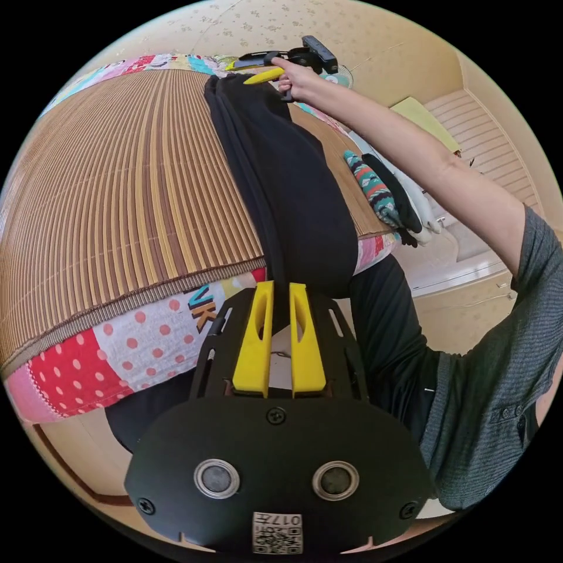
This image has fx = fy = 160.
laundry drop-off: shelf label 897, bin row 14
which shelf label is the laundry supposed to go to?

It goes to shelf label 897.

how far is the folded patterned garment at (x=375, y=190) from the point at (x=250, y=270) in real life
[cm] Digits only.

82.7

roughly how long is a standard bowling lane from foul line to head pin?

It's 60 feet, about 18.3 m.

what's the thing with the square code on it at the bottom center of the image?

a small white QR code label

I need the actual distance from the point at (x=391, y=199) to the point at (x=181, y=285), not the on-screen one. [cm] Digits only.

91.5

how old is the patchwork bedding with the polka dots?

Can't tell its age from a photo.

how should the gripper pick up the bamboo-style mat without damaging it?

Grip it gently by the edge and roll it along the slats rather than bending them sharply.

